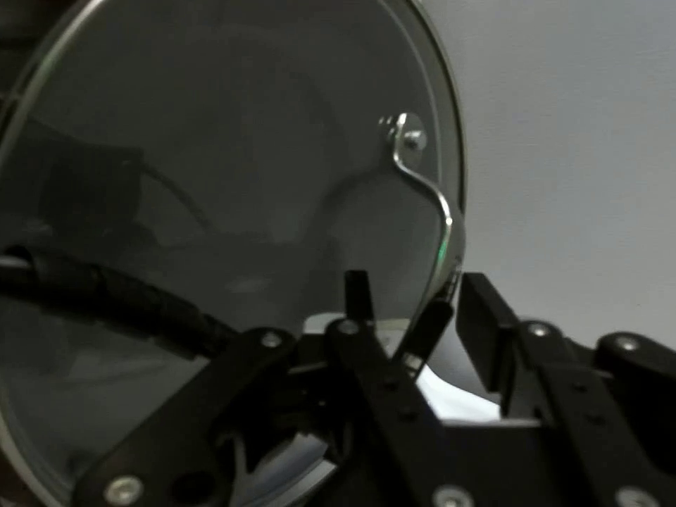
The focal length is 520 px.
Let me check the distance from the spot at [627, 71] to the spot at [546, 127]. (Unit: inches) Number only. 2.1
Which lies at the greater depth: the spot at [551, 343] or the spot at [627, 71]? spot at [627, 71]
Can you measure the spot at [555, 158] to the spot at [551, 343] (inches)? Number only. 10.0
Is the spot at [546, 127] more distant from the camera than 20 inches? no
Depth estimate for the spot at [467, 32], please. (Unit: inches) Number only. 13.5
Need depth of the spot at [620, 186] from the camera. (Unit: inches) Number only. 12.9
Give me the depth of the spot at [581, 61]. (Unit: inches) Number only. 12.3
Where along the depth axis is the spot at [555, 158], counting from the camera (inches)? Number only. 13.6
